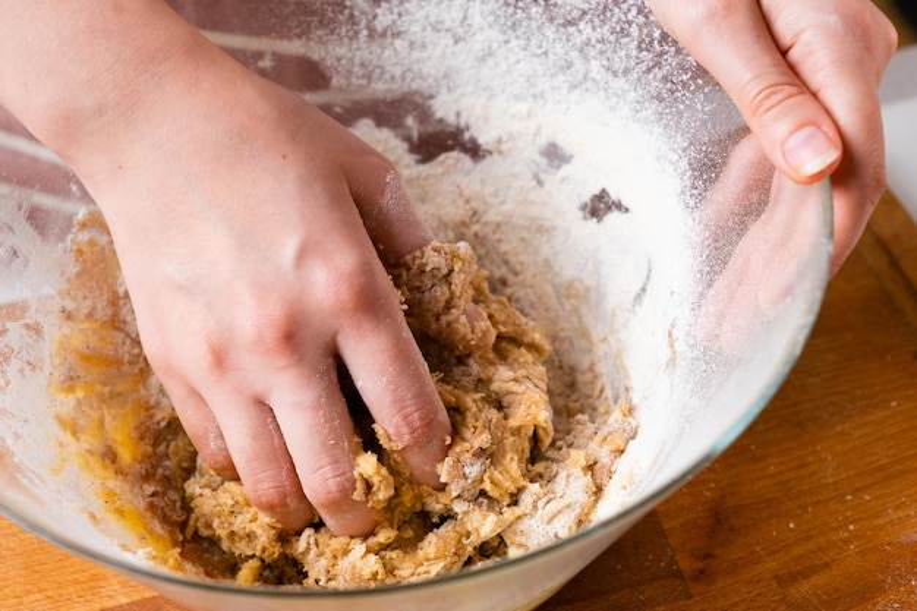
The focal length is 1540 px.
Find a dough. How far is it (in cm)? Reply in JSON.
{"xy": [413, 519], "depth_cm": 45.5}
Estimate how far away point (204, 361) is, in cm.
41.9
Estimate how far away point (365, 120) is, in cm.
54.3
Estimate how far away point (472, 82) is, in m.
0.533
